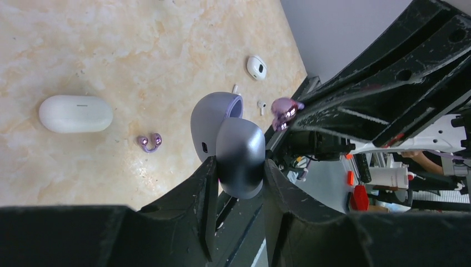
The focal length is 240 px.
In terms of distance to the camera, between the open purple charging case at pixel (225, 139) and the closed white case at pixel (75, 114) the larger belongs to the closed white case.
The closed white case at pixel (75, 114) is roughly 39mm across.
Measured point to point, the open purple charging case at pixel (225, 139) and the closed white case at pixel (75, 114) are 204mm apart.
